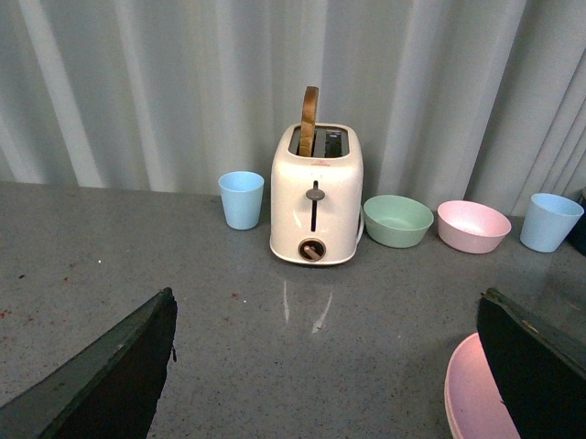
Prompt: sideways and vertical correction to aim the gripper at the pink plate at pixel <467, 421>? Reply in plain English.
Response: It needs 6.3 inches right and 10.7 inches down.

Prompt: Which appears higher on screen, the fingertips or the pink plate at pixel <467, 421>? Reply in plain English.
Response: The fingertips are higher in the picture.

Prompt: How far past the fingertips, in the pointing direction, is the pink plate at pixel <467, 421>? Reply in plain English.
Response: 5.2 inches ahead.

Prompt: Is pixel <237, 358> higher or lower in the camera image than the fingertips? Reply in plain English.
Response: Pixel <237, 358> is lower in the camera image.

